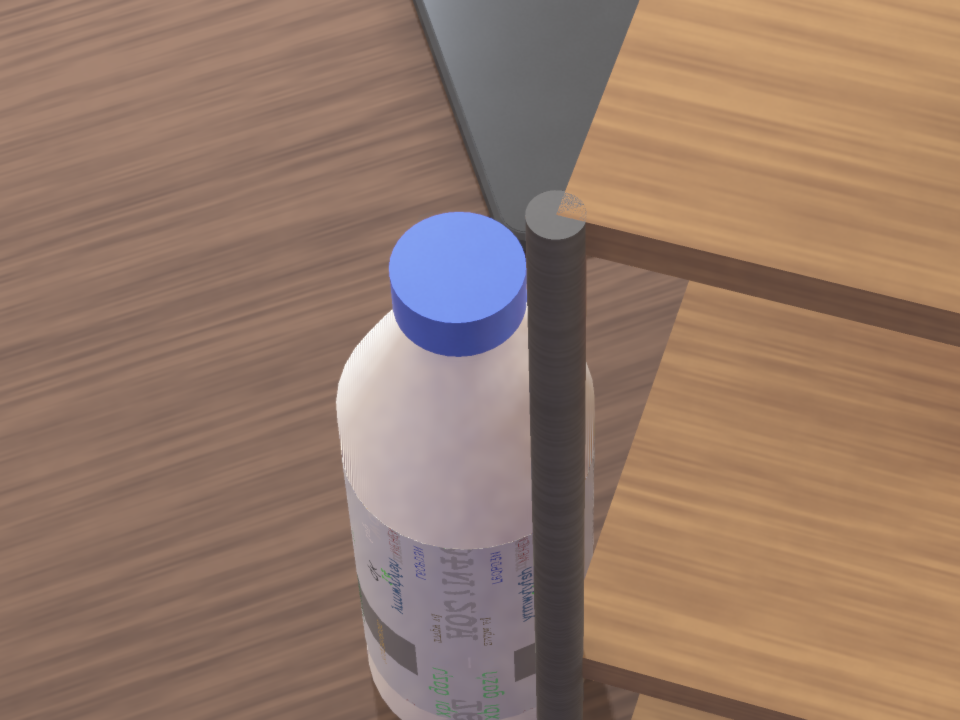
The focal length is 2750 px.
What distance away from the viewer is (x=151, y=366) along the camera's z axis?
0.799 meters

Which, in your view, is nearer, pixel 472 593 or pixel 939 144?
pixel 939 144

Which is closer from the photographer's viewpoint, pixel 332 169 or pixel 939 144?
pixel 939 144

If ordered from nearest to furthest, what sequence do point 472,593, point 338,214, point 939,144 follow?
point 939,144 < point 472,593 < point 338,214

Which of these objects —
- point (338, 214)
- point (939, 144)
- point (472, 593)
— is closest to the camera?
point (939, 144)

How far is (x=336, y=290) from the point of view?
0.812 m

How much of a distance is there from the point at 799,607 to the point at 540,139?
29.2 centimetres

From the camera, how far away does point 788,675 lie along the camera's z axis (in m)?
0.560

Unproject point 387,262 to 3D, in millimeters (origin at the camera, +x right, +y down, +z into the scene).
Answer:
(-28, -29, 818)

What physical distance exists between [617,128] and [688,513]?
0.492ft

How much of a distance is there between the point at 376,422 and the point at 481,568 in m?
0.048

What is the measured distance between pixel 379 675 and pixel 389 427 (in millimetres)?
123

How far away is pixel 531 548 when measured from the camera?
64.9 cm

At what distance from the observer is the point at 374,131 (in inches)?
33.30

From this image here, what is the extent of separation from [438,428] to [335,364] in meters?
0.184

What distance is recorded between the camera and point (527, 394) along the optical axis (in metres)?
0.619

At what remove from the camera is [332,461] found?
779mm

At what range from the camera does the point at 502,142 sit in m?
0.832

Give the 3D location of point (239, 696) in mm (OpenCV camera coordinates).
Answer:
(-65, 90, 738)

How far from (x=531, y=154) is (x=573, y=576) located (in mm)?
316

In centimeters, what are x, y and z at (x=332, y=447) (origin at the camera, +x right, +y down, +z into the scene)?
(-4.2, 2.5, 78.2)

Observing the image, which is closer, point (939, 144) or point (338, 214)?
point (939, 144)

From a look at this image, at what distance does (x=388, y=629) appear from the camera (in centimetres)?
69.3
